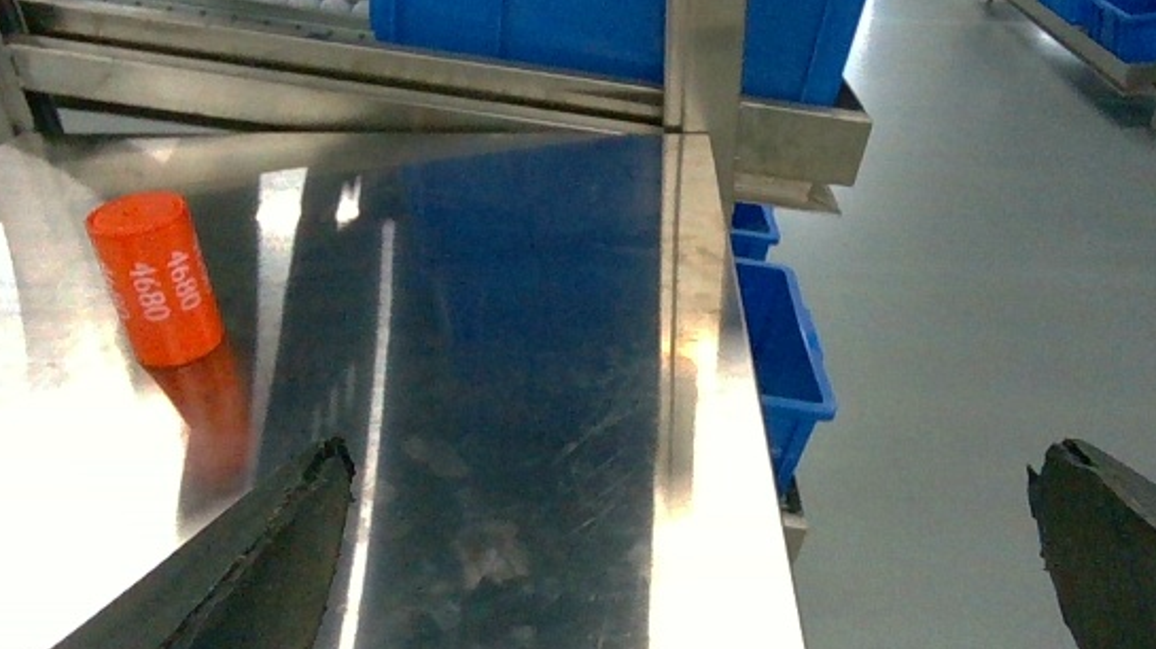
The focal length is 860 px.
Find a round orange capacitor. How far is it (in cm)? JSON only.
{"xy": [141, 232], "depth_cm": 41.5}
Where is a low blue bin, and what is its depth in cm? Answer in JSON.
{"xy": [792, 382], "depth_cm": 121.5}
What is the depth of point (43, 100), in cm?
77.5
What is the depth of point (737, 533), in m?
0.36
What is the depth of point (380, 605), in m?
0.33
